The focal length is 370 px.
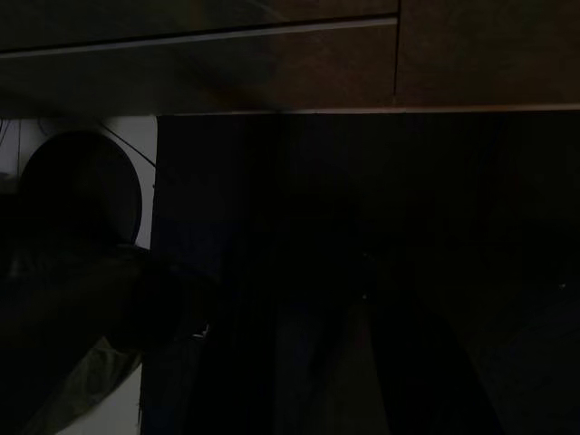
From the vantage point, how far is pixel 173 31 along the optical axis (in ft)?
1.159

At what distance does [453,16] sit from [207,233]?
52.2cm

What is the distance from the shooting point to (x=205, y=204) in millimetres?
690

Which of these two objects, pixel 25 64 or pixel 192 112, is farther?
pixel 192 112

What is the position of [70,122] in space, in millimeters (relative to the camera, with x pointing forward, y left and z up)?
(779, 469, 191)

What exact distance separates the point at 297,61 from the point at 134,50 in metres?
0.179

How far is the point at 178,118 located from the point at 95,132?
0.195 m

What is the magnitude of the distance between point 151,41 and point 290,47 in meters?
0.144

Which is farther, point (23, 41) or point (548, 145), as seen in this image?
point (548, 145)

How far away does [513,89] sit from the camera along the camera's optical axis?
1.489 ft

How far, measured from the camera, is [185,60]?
41.9 cm

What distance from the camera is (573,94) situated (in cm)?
46.7

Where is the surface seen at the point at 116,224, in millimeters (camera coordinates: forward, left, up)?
(735, 349, -25)

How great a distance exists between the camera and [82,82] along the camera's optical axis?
0.511m

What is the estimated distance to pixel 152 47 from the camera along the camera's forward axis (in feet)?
1.282

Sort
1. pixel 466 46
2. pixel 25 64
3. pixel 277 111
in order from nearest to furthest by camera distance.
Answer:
pixel 466 46 → pixel 25 64 → pixel 277 111

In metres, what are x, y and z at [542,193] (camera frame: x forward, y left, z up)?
(0.524, -0.365, 0.027)

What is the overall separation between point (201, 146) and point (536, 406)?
2.246 feet

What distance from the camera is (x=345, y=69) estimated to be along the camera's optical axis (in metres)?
0.421

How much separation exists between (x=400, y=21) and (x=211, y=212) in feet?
1.553

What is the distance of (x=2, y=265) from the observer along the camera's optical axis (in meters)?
0.538

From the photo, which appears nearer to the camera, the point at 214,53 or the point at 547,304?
the point at 214,53

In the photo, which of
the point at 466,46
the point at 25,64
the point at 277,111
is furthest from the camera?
the point at 277,111
